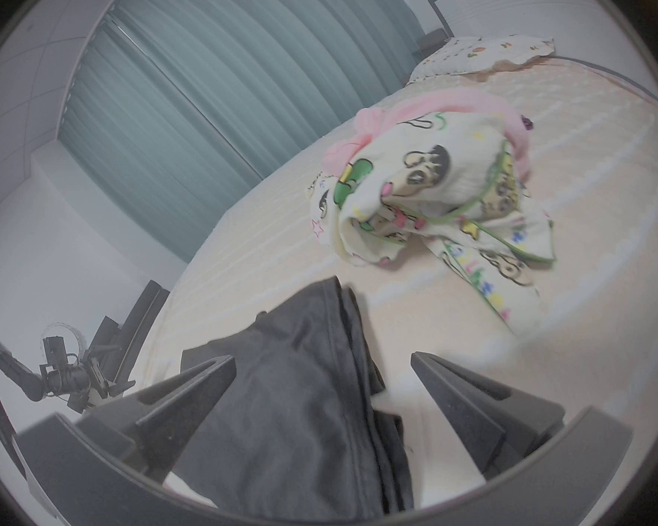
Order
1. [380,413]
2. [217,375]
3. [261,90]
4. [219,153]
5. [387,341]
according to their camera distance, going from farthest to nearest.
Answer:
[219,153], [261,90], [387,341], [380,413], [217,375]

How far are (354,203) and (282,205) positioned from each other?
434mm

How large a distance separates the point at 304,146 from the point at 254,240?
122.2 centimetres

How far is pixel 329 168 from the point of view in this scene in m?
0.226

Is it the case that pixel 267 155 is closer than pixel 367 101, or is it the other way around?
pixel 367 101

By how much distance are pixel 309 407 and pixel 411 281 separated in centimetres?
12.7

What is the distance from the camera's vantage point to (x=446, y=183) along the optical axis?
9.5 cm

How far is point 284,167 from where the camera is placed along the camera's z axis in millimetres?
1011

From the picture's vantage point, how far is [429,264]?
6.32 inches

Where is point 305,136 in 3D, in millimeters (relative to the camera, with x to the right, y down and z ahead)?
(-171, -961, 1290)

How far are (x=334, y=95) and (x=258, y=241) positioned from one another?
1.316 m

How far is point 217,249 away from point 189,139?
1.314 meters

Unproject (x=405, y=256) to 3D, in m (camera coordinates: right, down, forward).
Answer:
(0.075, -0.006, 0.181)

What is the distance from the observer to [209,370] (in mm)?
67

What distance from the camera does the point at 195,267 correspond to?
2.466ft

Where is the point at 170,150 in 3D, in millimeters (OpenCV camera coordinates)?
(-1382, -1001, 1216)

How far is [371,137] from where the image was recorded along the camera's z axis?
0.177 m

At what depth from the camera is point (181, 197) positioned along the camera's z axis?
5.095 feet

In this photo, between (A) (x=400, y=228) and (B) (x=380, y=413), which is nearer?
(B) (x=380, y=413)

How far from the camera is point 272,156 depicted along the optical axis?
1.385 m

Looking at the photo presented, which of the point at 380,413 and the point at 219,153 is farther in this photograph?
the point at 219,153

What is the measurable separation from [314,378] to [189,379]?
8.9 cm

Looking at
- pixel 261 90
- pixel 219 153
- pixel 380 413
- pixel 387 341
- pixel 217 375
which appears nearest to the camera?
pixel 217 375
